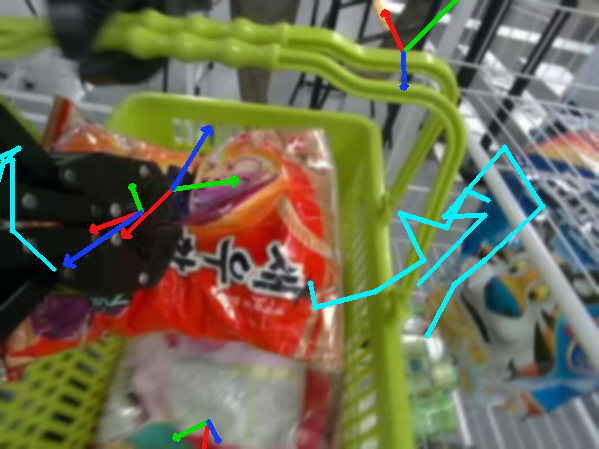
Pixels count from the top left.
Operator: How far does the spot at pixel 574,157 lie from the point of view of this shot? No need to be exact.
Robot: 42 cm
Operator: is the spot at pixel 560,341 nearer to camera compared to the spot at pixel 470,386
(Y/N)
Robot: Y
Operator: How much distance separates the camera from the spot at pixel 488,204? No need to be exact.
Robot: 49 cm
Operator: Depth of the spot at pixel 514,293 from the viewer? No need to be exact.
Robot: 42 cm
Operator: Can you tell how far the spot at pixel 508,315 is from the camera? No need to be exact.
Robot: 42 cm
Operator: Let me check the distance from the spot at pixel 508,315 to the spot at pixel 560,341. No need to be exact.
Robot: 6 cm
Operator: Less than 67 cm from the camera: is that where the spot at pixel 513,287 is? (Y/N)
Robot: Y
